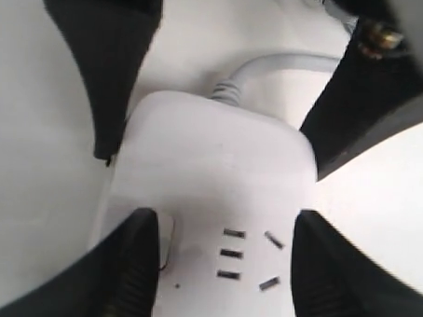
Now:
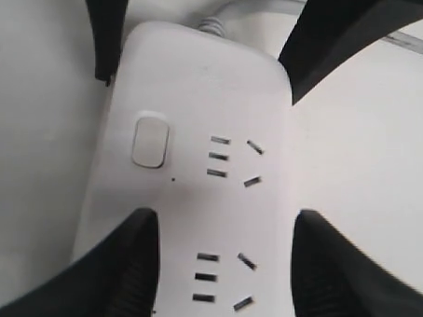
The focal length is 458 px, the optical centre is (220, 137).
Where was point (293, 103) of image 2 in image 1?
[318, 180]
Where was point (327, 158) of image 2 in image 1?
[354, 236]
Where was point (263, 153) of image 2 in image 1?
[282, 247]
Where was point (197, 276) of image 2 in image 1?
out of view
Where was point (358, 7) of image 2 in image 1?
[400, 92]
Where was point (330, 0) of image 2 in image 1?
[365, 76]
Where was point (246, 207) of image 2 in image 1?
[262, 316]
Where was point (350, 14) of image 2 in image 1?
[390, 98]
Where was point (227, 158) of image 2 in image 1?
[241, 256]
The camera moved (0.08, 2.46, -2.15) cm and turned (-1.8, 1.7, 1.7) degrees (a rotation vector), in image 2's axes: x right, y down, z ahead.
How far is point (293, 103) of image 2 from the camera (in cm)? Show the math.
Match in image 1: (318, 180)
Lens distortion: small
Without the rotation = (318, 180) rotated by (1.8, -1.7, -1.7) degrees = (305, 163)
Shift in y = 163 - 103 = 60 px
Pixels from centre = 163 - 137 = 26 px
Depth = (focal length * move down - pixels from centre * move ahead) / shift = (458 * 2.46 - 26 * (-2.15)) / 60 = (1126.68 - (-55.9)) / 60 = 1182.58 / 60 = 19.7 cm
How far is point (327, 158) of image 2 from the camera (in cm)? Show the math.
Match in image 1: (354, 236)
Lens distortion: small
Without the rotation = (354, 236) rotated by (1.8, -1.7, -1.7) degrees = (341, 217)
Shift in y = 217 - 158 = 59 px
Pixels from centre = 217 - 137 = 80 px
Depth = (focal length * move down - pixels from centre * move ahead) / shift = (458 * 2.46 - 80 * (-2.15)) / 59 = (1126.68 - (-172)) / 59 = 1298.68 / 59 = 22.0 cm
